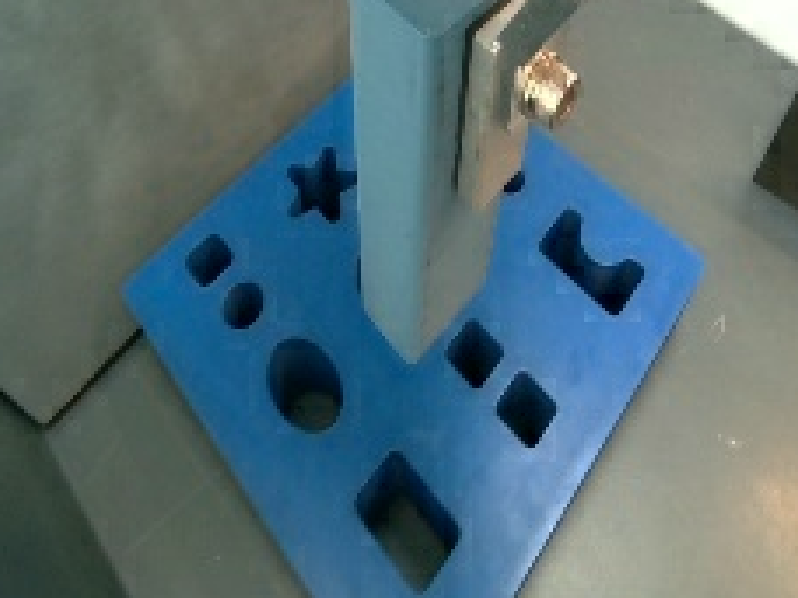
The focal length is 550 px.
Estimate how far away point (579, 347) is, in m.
0.276
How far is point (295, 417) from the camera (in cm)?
31.6
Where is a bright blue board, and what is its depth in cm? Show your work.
Location: (561, 337)
Edge pixels: (203, 211), (573, 498)
Apparent size = sqrt((573 - 203)^2 + (498 - 211)^2) = 468 px
Real size: about 23.4 cm
Distance = focal length * real size / apparent size = 550 * 23.4 / 468 = 27.5 cm
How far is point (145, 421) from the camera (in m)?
0.322
